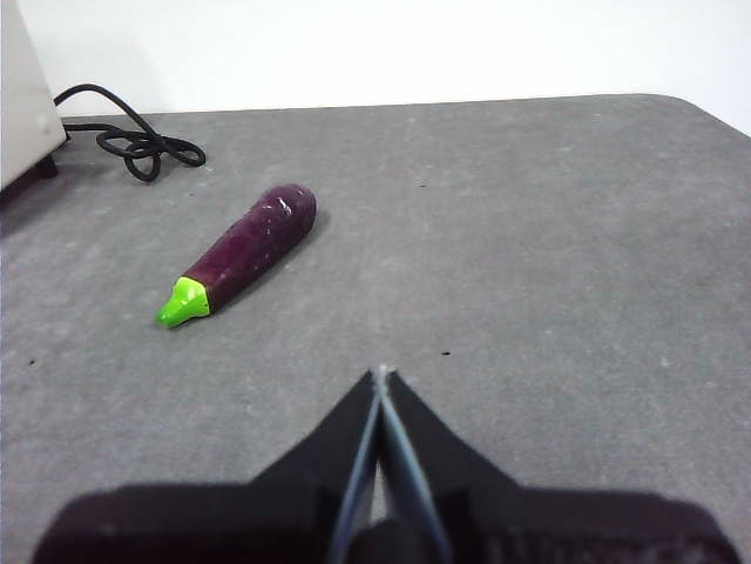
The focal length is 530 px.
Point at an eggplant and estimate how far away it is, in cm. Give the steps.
Pixel: (277, 222)
Edges: (217, 239), (256, 279)
Span in pixels = sqrt((256 - 217)^2 + (279 - 239)^2) = 56 px
Real span ≈ 3.7 cm
Depth = focal length * real span / span in pixels = 530 * 3.7 / 56 = 35.0 cm
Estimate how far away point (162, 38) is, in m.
0.698
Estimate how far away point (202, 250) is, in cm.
42.0
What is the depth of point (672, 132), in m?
0.618
